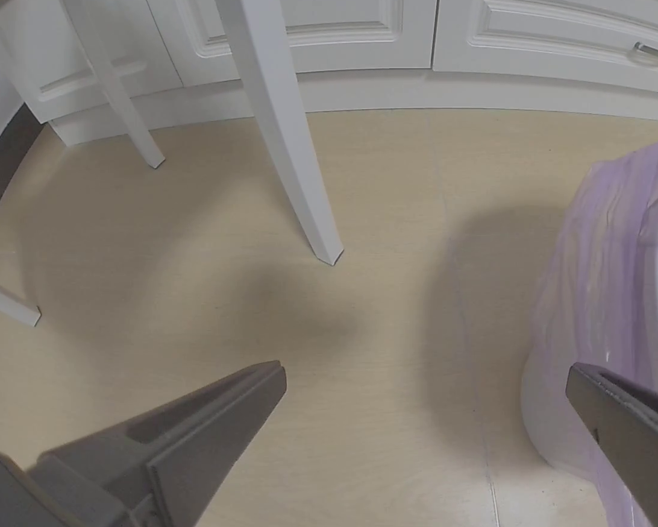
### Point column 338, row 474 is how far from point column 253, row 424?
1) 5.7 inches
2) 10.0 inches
2

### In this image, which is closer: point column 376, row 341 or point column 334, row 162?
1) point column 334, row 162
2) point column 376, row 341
2

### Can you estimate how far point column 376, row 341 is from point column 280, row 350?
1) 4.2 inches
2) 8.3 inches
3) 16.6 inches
1

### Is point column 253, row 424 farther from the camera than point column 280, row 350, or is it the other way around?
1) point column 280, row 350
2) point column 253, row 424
1

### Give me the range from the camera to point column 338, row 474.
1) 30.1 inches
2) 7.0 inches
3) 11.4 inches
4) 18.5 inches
3

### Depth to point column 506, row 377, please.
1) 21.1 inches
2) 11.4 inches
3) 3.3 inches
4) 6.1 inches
2

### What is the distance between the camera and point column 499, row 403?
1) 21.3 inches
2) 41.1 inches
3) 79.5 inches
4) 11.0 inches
4

